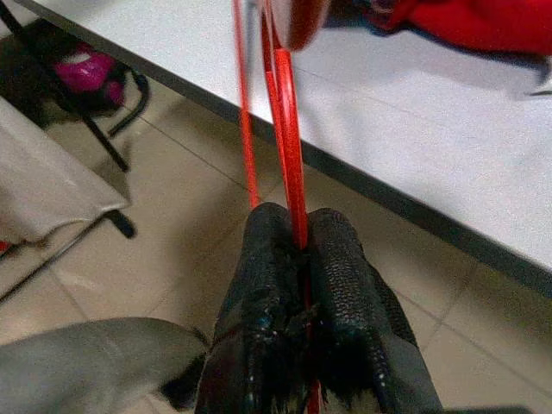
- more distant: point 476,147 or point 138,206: point 138,206
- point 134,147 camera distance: 44.3 inches
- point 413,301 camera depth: 30.4 inches
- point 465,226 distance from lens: 5.3 inches
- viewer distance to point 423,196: 5.7 inches
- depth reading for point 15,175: 32.8 inches
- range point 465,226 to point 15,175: 38.9 inches
